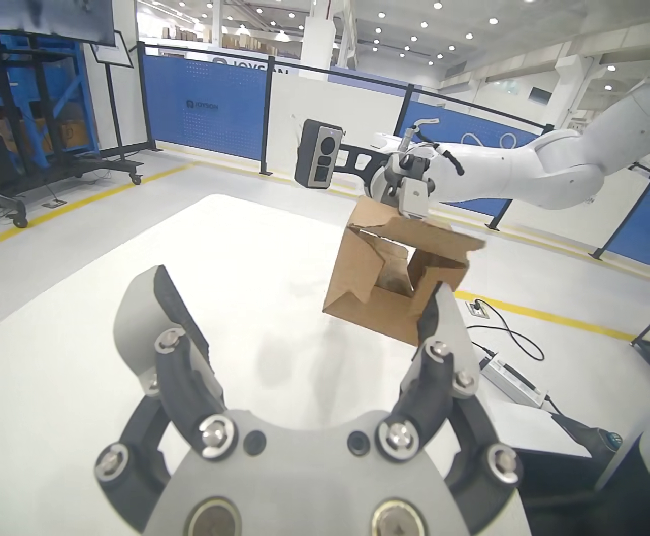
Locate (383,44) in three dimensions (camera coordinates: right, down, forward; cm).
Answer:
(148.6, -467.7, 470.8)

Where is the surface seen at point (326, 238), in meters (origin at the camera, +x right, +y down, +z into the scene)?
(0.038, -0.083, 0.589)

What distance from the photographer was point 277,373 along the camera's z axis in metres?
0.282

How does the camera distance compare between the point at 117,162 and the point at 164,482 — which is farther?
the point at 117,162

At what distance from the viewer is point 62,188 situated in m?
1.835

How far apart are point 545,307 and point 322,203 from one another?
2.074 metres

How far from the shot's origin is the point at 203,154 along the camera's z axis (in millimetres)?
3160

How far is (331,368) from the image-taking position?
0.304m

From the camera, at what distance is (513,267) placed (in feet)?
6.927

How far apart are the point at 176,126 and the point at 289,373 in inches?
143.42

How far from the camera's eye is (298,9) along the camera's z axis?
3.813 meters

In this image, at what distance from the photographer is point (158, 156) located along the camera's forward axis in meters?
2.947

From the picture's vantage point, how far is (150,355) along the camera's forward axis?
8.1cm

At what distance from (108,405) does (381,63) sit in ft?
21.850

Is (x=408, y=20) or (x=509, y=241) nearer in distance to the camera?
(x=509, y=241)

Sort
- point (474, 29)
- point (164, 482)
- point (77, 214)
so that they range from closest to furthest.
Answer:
point (164, 482) < point (77, 214) < point (474, 29)

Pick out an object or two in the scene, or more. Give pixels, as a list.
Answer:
- brown cardboard carton [395, 274]

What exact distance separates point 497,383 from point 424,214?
4.130ft
